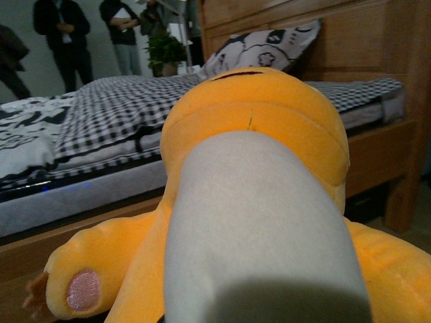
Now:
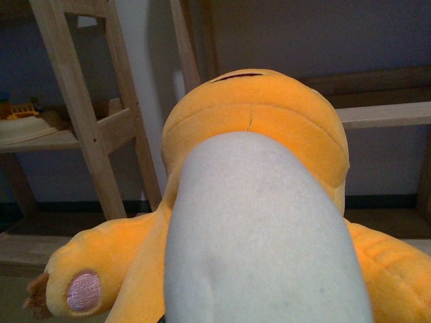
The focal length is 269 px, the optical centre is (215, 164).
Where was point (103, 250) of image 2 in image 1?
[101, 252]
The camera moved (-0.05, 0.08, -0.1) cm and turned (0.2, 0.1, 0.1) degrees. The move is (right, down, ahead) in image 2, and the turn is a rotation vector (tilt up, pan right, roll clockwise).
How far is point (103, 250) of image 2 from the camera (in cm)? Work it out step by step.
Match in image 1: (101, 252)
Lens distortion: small
Without the rotation = (101, 252) rotated by (-0.2, -0.1, -0.1) degrees = (100, 253)
Shift in x = 100 - 103 = -3 px, too small to triangulate
Depth by eye ~ 11.4 cm
